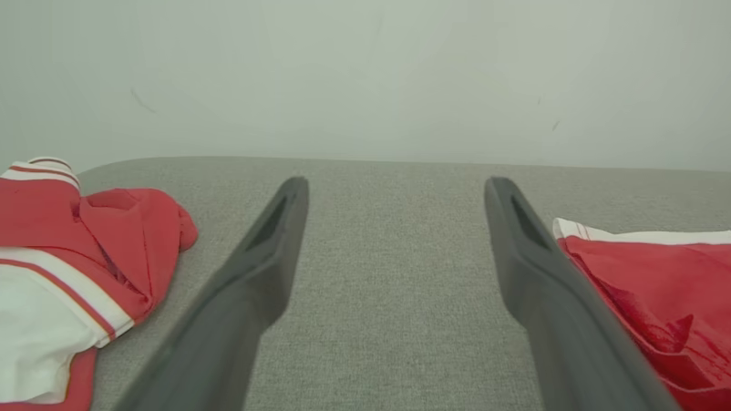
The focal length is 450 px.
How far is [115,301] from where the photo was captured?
0.825 feet

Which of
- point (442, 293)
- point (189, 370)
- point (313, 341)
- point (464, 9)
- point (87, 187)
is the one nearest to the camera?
point (189, 370)

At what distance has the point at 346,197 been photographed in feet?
1.299

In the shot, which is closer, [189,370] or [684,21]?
[189,370]

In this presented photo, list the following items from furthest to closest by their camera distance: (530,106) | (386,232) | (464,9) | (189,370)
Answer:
(530,106), (464,9), (386,232), (189,370)

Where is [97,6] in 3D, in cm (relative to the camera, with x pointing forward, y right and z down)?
(51.5, -32.1, -23.8)

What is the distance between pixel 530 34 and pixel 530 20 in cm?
1.7

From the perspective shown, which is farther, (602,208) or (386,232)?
(602,208)

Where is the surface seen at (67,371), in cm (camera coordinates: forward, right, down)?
(23.4, -15.3, 8.5)

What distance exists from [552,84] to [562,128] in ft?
0.222

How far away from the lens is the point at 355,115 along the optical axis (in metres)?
0.585

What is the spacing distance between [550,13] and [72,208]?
54.2 cm

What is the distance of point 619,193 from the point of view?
41.5cm

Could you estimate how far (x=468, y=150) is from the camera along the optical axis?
2.007 ft

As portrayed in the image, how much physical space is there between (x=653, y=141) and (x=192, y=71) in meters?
0.648

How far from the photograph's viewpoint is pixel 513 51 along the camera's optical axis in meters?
0.546

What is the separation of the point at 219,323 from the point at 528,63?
0.576 metres

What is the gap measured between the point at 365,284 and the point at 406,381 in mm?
74

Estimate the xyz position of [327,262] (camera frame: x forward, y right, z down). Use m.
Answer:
(0.315, -0.027, 0.040)

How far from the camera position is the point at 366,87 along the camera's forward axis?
56.8 centimetres

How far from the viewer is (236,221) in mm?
360

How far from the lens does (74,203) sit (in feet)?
0.972

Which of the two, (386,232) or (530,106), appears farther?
(530,106)
